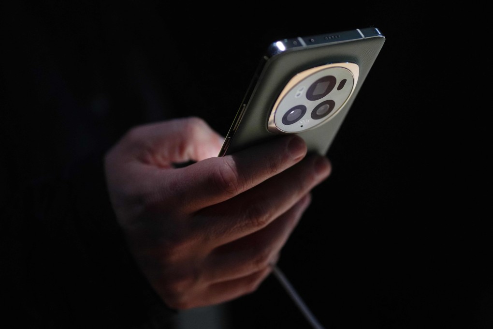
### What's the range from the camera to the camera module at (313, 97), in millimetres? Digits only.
261

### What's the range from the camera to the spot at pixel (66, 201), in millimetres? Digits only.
352

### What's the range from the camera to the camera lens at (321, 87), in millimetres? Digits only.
255

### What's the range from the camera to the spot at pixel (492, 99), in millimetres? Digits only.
298

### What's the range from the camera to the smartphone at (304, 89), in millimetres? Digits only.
251

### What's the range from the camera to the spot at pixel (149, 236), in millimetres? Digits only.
307

